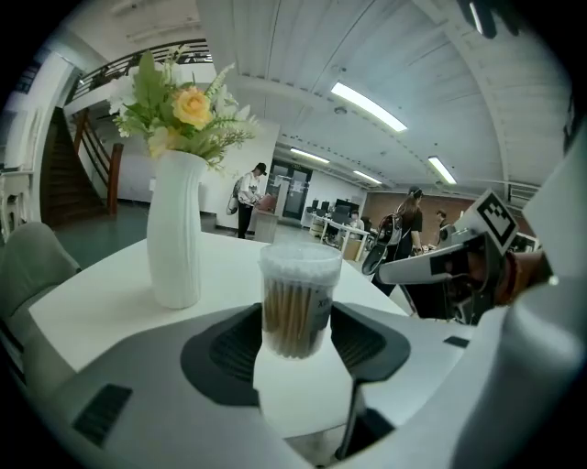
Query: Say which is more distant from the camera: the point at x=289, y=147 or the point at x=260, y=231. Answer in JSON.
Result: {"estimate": "point at x=289, y=147"}
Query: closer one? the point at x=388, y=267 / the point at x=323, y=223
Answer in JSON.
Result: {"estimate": "point at x=388, y=267"}
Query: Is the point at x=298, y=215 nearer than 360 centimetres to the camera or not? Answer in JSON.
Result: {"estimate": false}
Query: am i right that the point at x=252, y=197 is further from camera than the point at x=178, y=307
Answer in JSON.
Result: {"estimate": true}
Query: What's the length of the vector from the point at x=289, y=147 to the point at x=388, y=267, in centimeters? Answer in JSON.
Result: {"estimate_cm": 479}
